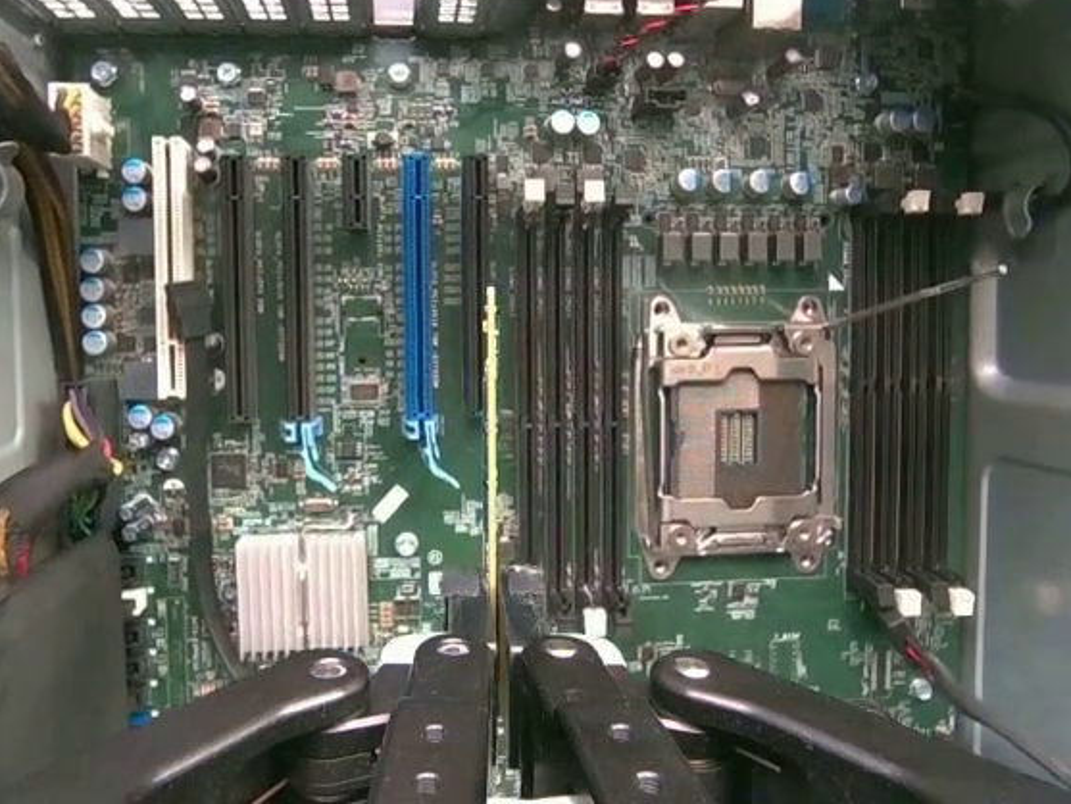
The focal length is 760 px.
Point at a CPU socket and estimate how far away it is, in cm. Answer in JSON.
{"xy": [735, 399], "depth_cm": 27.7}
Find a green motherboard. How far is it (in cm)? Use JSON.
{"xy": [697, 183], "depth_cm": 26.9}
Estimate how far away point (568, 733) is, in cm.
8.6
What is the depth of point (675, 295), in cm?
27.7
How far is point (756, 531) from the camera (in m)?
0.28
